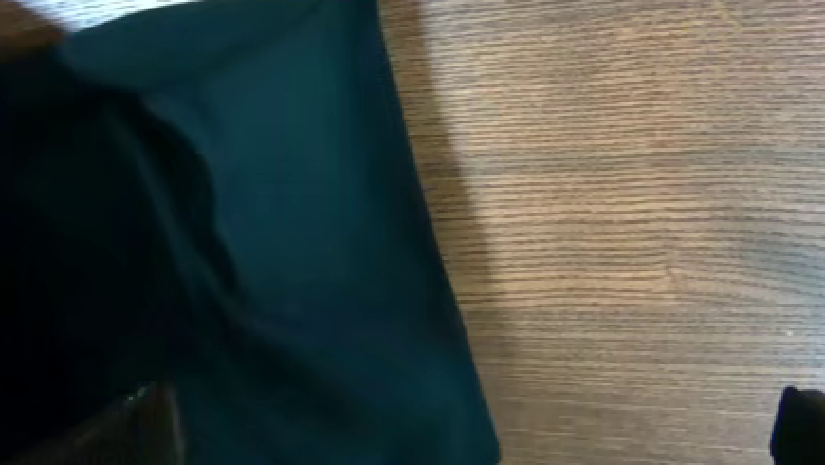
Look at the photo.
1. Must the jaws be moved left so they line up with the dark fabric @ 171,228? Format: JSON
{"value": true}
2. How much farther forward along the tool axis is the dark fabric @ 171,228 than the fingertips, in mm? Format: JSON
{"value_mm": 141}
